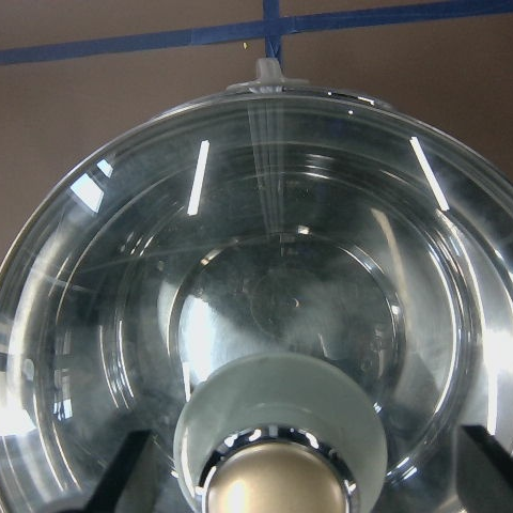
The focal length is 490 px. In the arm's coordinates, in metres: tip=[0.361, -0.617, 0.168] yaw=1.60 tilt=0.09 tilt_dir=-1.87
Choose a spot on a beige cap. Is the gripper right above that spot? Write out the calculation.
Beige cap: at (277, 483)
Where the gripper would land: (301, 438)
Error right in the image ~ -0.006 m
Error up in the image ~ 0.001 m
Image right, in the arm's axes = (cos(yaw), sin(yaw)) = (cos(1.60), sin(1.60)) = (-0.029, 1.000)
Image up, in the arm's axes = (-sin(yaw), cos(yaw)) = (-1.000, -0.029)
Move = error right * image right + error up * image up = -0.006 * (-0.029, 1.000) + 0.001 * (-1.000, -0.029) = (-0.001, -0.006) m
Target = tip + move = (0.361, -0.617) + (-0.001, -0.006) = (0.360, -0.623) m
Length of the move = sqrt((-0.001)**2 + (-0.006)**2) = 0.006 m
Lined up (within 0.02 m)? 0.006 < 0.02, so yes
